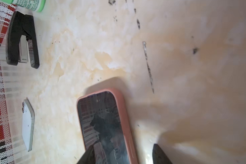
How much further along its pointing direction must the tool tip go to reach the level of the pink phone case located at (107, 138) (mm)? Roughly is fine.
Answer:
Close to 24 millimetres.
Where is the pink phone case located at (107, 138) left-right relative to the gripper fingers, and how far (mm)? Roughly is fine.
Answer:
Estimate: 15 millimetres to the left.
